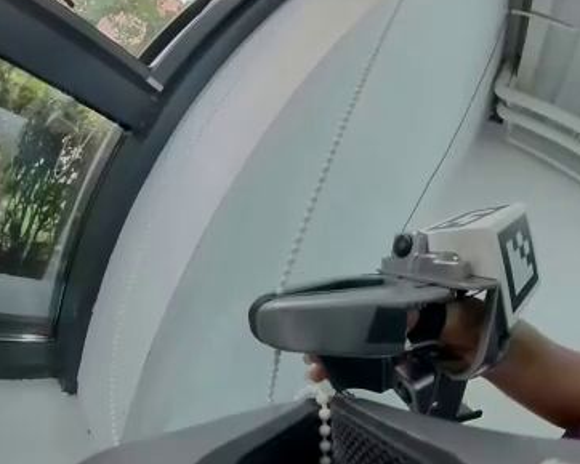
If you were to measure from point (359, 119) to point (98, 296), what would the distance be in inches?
22.54

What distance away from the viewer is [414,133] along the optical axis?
1.895 feet

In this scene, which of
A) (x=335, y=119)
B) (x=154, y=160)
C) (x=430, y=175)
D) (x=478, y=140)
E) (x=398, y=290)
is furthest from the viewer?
(x=478, y=140)

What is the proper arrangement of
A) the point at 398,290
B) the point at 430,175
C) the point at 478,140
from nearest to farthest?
the point at 398,290
the point at 430,175
the point at 478,140

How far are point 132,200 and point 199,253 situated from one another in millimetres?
234

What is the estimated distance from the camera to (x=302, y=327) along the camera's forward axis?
103 mm

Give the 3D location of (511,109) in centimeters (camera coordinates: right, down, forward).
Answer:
(150.4, -96.5, 126.0)

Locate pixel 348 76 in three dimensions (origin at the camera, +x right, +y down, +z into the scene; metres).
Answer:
(0.075, -0.224, 0.318)

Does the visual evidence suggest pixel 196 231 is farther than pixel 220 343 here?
No

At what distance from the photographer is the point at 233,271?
324 millimetres

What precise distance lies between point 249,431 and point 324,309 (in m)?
0.058

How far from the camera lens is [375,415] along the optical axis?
0.222 feet

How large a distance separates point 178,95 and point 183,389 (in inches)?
19.56

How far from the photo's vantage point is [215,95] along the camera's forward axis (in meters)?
0.380

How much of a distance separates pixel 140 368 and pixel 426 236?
0.377 metres

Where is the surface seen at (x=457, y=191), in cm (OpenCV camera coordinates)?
(118.8, -34.3, 152.4)

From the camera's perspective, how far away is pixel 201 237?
27.5cm

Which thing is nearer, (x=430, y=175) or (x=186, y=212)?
(x=186, y=212)

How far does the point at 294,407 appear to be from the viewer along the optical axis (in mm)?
84

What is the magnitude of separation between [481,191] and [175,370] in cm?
198.1

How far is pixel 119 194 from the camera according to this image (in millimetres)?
395

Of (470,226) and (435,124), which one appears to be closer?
(470,226)

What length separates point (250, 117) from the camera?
30.3 centimetres
